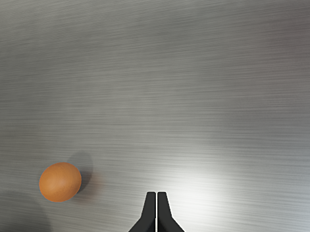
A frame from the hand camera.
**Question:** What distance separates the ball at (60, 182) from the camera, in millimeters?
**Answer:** roughly 231 mm

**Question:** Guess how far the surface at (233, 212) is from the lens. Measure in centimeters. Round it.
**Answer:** roughly 21 cm

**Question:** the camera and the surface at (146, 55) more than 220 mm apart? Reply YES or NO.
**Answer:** YES

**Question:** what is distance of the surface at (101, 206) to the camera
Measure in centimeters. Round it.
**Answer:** roughly 25 cm

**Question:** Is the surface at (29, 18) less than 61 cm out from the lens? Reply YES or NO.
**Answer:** YES

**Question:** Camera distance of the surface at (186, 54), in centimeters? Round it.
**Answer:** roughly 29 cm

